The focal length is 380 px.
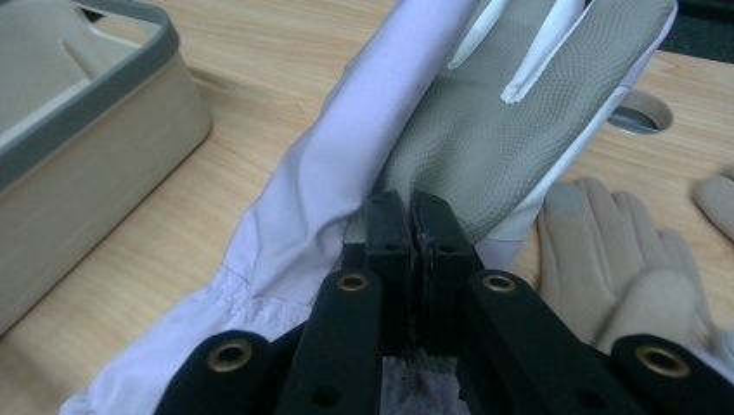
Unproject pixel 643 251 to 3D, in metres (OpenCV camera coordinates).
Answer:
(0.152, 0.024, 0.205)

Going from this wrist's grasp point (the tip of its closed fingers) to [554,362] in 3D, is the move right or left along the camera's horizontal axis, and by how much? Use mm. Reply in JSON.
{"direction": "right", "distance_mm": 17}

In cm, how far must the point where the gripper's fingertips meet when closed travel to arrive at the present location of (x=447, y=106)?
4.8

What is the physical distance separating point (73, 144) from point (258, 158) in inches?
4.43

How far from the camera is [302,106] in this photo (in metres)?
0.315

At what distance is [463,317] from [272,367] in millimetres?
39

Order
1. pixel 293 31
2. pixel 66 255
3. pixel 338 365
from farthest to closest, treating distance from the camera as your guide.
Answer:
pixel 293 31
pixel 66 255
pixel 338 365

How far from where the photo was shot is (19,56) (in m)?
0.316

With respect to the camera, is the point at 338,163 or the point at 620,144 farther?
the point at 620,144

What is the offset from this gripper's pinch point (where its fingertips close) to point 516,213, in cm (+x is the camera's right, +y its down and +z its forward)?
(4.1, -0.4, 1.2)

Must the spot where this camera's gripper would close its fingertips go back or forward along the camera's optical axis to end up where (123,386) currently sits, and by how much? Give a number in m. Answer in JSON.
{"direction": "forward", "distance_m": 0.051}

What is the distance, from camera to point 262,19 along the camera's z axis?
0.401m

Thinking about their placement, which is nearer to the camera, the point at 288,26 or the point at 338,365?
the point at 338,365

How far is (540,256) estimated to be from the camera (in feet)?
0.730

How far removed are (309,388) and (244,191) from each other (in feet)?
0.777

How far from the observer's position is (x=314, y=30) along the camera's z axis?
1.245 feet

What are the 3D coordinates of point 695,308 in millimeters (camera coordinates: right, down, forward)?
(170, 53, 193)

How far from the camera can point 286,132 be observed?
0.298m

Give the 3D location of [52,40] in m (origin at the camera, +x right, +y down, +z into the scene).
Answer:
(-0.275, -0.146, 0.328)

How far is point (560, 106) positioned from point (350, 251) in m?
0.083

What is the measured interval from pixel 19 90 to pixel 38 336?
0.234m

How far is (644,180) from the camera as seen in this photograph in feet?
0.804

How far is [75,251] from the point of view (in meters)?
0.237

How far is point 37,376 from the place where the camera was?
206mm

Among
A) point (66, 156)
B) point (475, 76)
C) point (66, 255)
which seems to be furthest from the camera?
point (66, 255)

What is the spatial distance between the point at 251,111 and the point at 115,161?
0.114 meters

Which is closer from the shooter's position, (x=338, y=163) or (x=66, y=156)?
(x=338, y=163)
